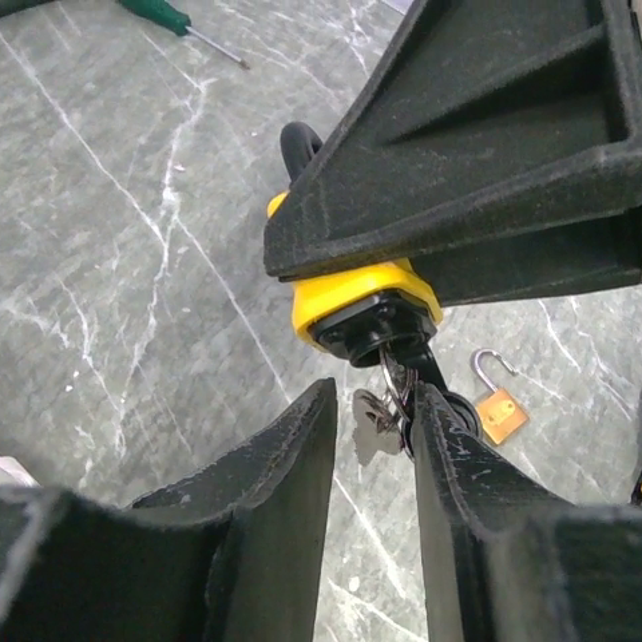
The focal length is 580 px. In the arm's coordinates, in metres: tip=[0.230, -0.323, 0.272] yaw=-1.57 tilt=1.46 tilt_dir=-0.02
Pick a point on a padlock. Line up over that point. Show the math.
Padlock: at (504, 415)
Where the gripper would land: (374, 392)
Offset right in the picture ≈ 0.136 m
Offset up in the picture ≈ 0.110 m (as if seen from straight overhead; perspective puts the point's pixel below the landing spot)
Picture right, in the arm's axes = (cos(yaw), sin(yaw)) = (cos(-1.57), sin(-1.57)) = (0.001, -1.000)
Picture up, in the arm's axes = (-sin(yaw), cos(yaw)) = (1.000, 0.001)
Move = offset right × picture right + offset up × picture up = 0.136 × (0.001, -1.000) + 0.110 × (1.000, 0.001) = (0.110, -0.136) m
Goal = tip + move = (0.230, -0.323) + (0.110, -0.136) = (0.340, -0.459) m
Distance to move = √(0.110² + (-0.136)²) = 0.175 m
Lined up before the move (within 0.02 m)? 0.175 ≥ 0.02, so no
